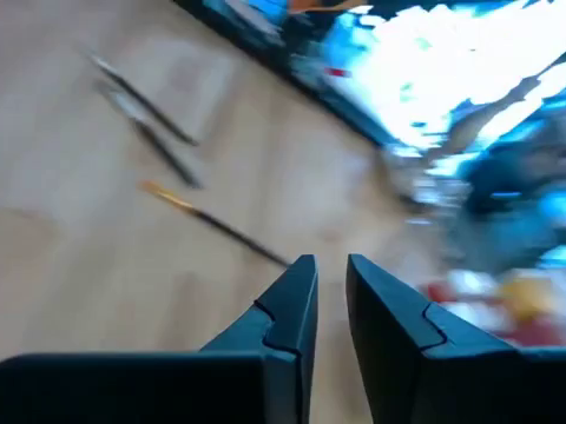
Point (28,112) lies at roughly 12 in from the camera.
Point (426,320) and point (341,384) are 12 in apart.
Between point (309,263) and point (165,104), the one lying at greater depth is point (165,104).
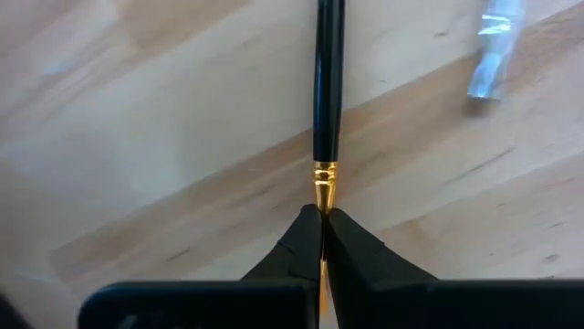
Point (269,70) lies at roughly 4 in from the camera.
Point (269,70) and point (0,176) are 5 in apart.
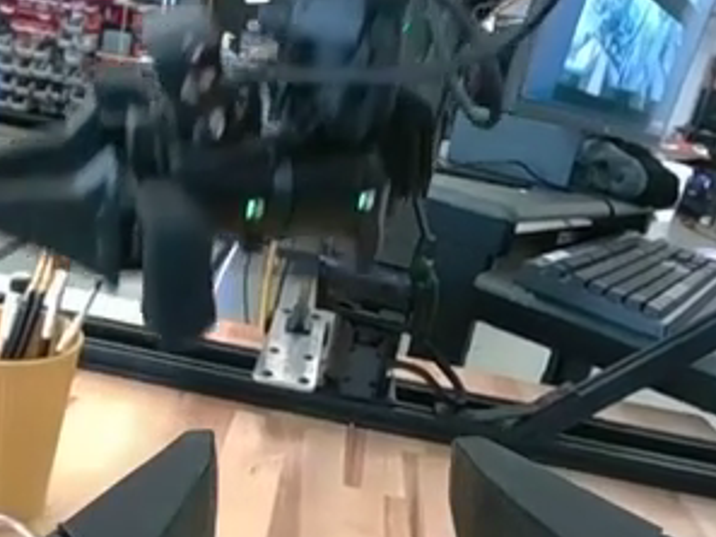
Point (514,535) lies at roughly 3 in from the camera.
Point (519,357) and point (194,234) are 27 in apart.
